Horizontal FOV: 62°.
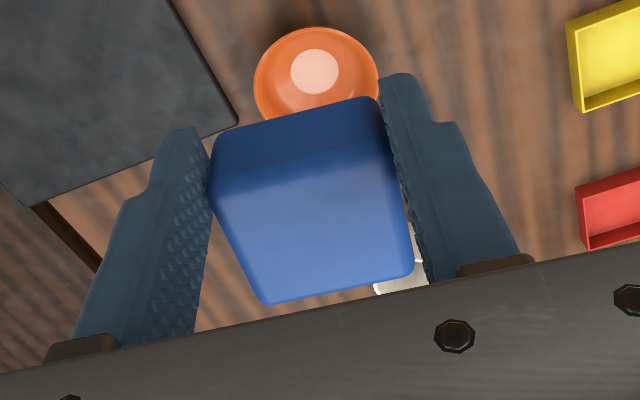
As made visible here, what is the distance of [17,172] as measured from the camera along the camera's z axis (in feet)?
1.90

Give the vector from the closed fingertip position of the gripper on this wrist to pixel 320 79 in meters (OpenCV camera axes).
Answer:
(0.008, -0.103, 0.388)

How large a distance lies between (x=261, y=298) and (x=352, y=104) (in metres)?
0.07

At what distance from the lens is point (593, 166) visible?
63.9 centimetres

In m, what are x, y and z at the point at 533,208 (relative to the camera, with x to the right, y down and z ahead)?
(0.273, 0.011, 0.675)

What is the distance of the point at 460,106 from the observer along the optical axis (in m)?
0.58

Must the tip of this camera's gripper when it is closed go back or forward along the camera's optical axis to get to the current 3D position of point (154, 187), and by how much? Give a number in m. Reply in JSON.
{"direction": "back", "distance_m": 0.025}

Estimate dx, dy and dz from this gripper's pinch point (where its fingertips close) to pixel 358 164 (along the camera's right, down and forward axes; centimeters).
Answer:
(1.8, 1.1, -1.8)

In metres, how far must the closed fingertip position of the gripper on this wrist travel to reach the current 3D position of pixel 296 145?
0.01

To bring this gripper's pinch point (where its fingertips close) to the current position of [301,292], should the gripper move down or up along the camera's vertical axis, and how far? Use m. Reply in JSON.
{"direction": "down", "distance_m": 0.049}

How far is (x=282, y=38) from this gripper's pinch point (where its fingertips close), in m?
0.34

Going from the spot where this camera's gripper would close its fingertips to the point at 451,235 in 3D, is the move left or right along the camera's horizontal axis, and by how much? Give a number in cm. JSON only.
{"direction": "right", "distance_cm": 3.0}

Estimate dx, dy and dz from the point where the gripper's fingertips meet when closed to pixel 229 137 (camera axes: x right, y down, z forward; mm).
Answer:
(-19, 2, 2)

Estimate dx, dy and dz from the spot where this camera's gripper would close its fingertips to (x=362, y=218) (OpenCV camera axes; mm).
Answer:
(19, 25, -7)

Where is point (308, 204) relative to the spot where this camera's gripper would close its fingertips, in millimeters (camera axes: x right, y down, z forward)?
(5, 21, -11)

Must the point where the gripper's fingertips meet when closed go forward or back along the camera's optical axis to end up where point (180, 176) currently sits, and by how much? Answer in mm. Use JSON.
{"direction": "back", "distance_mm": 22}

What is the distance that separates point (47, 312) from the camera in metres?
1.16

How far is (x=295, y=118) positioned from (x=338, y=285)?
5.2cm

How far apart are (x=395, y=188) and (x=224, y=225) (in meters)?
0.05

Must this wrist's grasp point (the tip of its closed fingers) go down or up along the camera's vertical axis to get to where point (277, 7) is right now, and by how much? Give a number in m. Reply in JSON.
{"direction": "up", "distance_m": 0.162}
